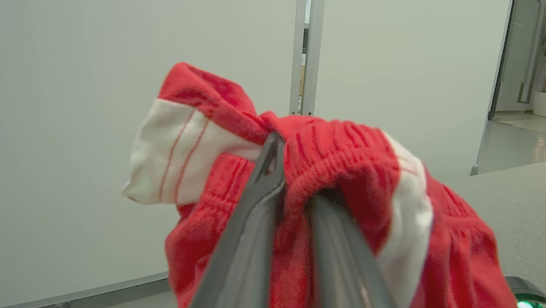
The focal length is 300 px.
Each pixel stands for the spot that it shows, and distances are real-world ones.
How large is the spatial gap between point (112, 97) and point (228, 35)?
0.975ft

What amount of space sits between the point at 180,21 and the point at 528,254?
80.3 cm

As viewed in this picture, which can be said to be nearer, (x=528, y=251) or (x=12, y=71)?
(x=528, y=251)

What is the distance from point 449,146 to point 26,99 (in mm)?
1383

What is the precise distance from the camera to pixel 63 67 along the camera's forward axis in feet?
1.91

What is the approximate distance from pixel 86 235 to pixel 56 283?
0.14 meters

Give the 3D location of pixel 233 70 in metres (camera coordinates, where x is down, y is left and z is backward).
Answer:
(-0.211, 0.098, -0.728)

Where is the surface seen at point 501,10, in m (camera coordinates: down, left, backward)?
(-0.583, -0.940, -1.090)

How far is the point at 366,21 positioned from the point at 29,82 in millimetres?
854

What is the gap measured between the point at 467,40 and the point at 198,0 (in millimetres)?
1018

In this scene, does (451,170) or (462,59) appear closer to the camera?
(462,59)

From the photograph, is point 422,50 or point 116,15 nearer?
point 116,15

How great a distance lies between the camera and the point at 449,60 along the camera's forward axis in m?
1.05

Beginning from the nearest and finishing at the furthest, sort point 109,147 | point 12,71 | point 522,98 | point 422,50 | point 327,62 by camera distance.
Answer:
point 12,71 < point 109,147 < point 327,62 < point 422,50 < point 522,98

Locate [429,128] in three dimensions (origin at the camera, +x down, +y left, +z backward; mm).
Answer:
(-100, -611, -1115)

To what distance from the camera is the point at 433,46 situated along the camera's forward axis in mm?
993

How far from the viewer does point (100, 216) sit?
70.9 cm

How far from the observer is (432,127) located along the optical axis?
1.12 meters

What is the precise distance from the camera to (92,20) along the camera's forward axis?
22.57 inches

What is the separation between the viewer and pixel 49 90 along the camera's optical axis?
0.58 metres

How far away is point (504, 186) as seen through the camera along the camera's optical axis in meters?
0.73

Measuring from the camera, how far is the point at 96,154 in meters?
0.66

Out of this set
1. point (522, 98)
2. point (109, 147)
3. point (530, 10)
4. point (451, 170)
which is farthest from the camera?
point (522, 98)
